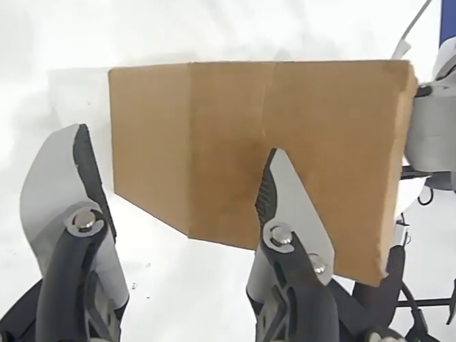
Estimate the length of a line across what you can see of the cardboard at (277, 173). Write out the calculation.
Actual size ≈ 15.1 cm
Edge pixels: (113, 176), (398, 172)
Apparent size = √((398 − 113)² + (176 − 172)²) = 285 px
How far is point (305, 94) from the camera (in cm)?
12.3
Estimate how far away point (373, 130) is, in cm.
12.2
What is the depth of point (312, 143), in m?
0.124
